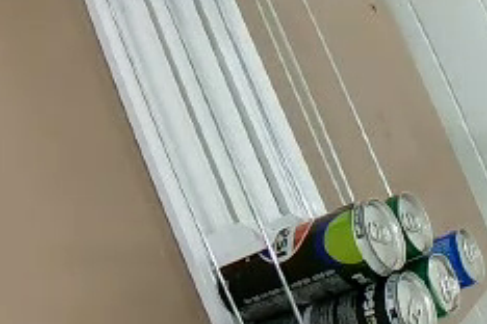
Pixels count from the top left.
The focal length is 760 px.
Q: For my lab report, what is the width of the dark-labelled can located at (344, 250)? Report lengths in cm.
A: 5.4cm
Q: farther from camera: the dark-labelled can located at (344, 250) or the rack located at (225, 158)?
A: the rack
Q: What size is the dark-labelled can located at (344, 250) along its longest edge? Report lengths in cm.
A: 13.3cm
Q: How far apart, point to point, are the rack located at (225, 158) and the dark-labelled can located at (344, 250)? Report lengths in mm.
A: 180mm
